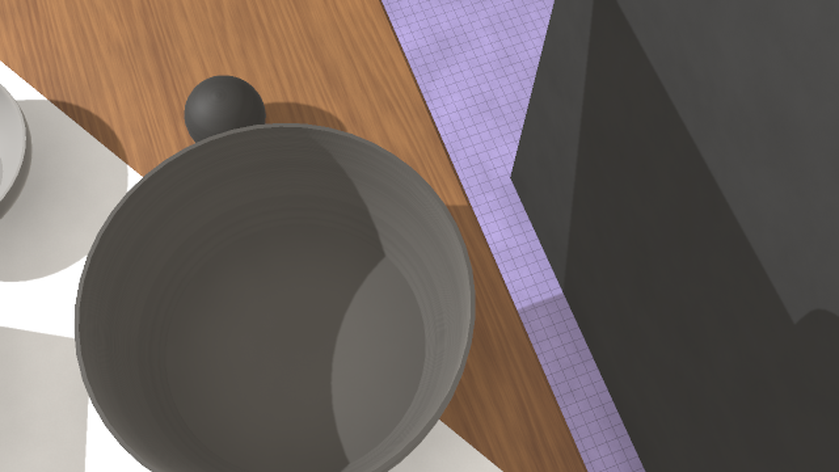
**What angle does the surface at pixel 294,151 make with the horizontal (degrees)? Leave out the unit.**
84

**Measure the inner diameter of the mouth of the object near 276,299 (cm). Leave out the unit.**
16

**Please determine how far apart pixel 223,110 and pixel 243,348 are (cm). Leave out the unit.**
11

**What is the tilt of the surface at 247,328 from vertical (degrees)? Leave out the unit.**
90

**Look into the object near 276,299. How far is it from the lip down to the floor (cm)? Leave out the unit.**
7

